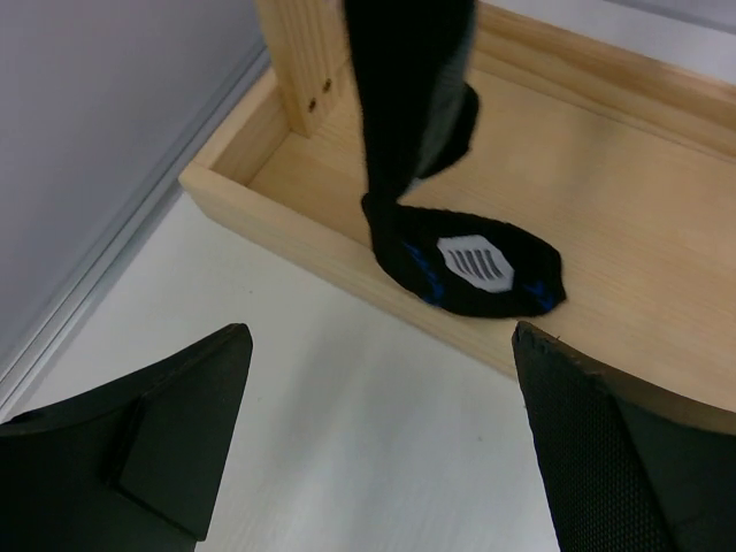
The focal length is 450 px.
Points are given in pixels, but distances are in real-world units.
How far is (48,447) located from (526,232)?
271 mm

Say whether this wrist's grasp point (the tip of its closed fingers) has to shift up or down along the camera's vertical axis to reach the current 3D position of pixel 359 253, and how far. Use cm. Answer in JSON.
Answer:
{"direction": "up", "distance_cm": 3.2}

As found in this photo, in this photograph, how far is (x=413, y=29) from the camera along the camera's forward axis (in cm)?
10.3

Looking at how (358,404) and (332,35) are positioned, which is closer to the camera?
(358,404)

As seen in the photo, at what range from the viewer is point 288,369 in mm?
287

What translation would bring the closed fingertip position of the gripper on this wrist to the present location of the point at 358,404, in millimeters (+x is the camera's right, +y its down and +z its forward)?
(-11, 59, 127)

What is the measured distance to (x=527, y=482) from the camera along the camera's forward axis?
0.254m

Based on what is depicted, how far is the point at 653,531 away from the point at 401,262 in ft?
0.527

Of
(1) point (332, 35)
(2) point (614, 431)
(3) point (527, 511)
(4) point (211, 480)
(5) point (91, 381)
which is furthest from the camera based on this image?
(1) point (332, 35)

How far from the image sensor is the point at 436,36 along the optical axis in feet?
0.347

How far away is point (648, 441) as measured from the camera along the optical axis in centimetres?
7.3

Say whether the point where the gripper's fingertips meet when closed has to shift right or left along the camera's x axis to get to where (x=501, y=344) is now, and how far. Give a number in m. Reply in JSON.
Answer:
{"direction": "right", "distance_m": 0.067}

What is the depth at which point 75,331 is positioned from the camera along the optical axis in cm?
30.8

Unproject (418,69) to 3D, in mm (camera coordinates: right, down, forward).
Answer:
(11, -52, 112)

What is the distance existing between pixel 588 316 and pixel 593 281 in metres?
0.026

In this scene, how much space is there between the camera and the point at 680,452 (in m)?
0.065

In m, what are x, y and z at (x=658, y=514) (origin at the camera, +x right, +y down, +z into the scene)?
(0.045, 0.038, 0.070)

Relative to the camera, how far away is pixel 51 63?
0.288 metres

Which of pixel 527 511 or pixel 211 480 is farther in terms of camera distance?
pixel 527 511

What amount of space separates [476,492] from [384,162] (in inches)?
7.92

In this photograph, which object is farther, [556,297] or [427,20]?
[556,297]

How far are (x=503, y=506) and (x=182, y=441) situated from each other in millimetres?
210

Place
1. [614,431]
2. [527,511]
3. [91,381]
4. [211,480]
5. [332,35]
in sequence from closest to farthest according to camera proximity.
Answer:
[614,431], [211,480], [527,511], [91,381], [332,35]

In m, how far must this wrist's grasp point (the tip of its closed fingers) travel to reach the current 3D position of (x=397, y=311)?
0.135

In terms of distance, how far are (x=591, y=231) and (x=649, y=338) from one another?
79 millimetres

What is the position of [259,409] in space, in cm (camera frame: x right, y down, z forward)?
(-7.1, 8.3, 27.8)

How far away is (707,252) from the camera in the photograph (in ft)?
0.979
